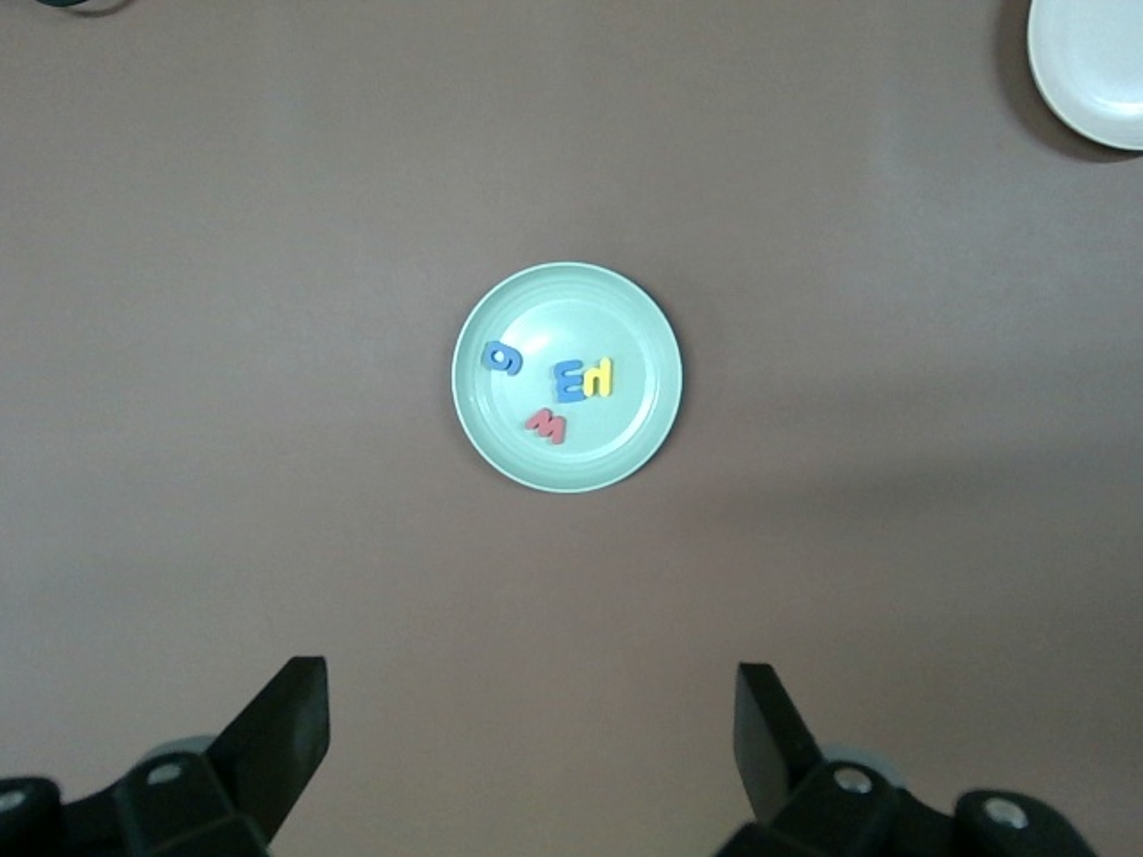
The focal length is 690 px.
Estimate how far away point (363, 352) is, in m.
0.632
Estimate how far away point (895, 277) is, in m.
0.598
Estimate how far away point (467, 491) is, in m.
0.643
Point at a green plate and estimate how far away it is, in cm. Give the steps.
Pixel: (542, 415)
Edges: (452, 377), (681, 377)
Size in pixels = 681 - 452 = 229 px
Actual size ≈ 19.9 cm
Depth = focal length * actual size / size in pixels = 690 * 19.9 / 229 = 60.0 cm
